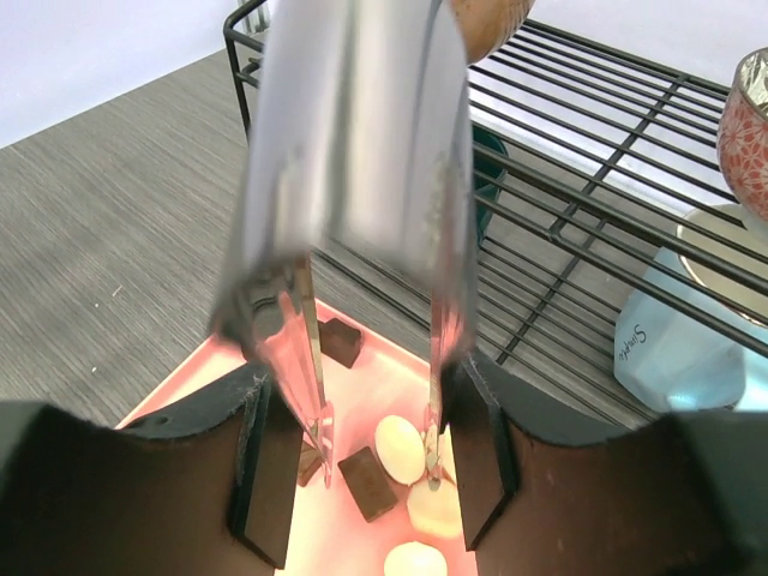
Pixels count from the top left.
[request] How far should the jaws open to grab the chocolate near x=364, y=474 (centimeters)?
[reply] 2.1 centimeters
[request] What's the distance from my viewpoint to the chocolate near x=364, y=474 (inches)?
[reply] 10.5 inches
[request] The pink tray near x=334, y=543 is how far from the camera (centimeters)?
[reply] 25.4 centimeters
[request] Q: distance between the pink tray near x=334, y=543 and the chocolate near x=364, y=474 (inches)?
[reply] 1.5 inches
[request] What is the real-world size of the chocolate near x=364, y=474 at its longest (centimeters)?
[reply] 3.6 centimeters
